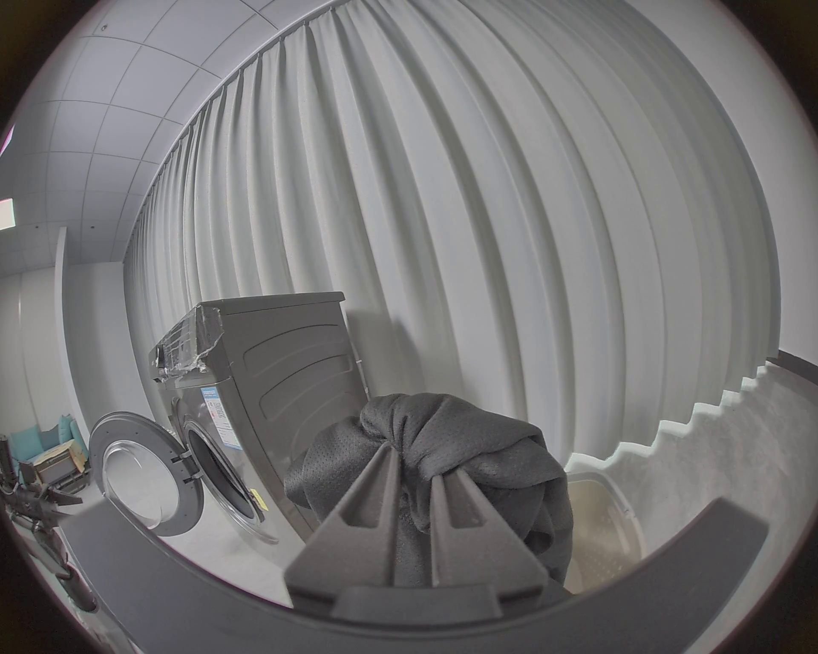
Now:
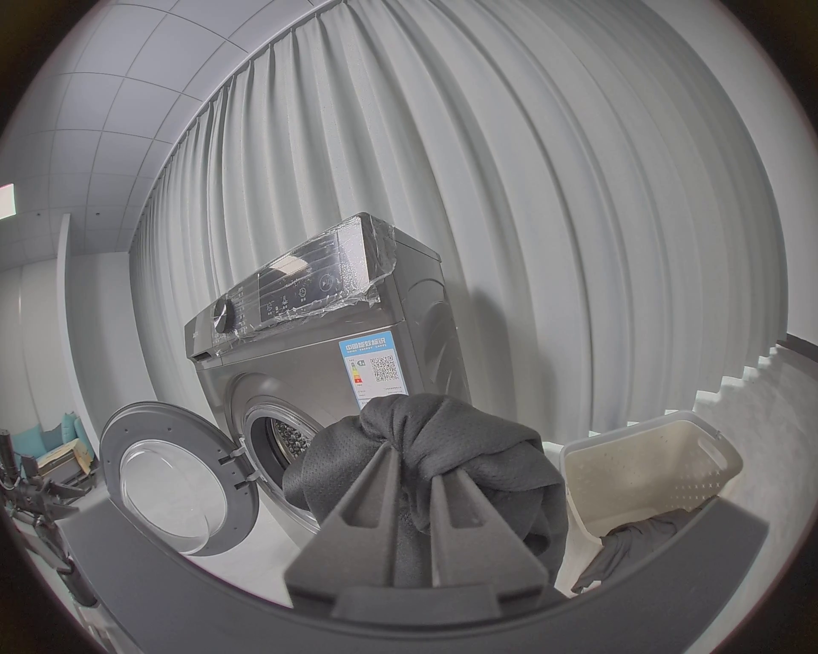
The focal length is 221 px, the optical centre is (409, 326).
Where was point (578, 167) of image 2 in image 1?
[502, 185]
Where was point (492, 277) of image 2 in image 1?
[404, 309]
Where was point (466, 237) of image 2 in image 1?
[384, 267]
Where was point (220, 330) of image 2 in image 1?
[158, 366]
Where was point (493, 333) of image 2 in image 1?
[410, 361]
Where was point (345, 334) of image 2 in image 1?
[203, 384]
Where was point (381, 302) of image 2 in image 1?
[207, 368]
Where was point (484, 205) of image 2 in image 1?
[396, 236]
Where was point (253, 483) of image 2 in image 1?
[198, 480]
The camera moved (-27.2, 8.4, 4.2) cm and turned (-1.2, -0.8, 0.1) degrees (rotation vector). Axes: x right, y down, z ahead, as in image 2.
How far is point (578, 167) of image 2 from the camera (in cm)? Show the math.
Match in image 1: (502, 185)
Lens distortion: too large to triangulate
Depth ≈ 52.5 cm
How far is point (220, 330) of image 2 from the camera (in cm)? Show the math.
Match in image 1: (158, 366)
Lens distortion: too large to triangulate
Depth ≈ 30.3 cm
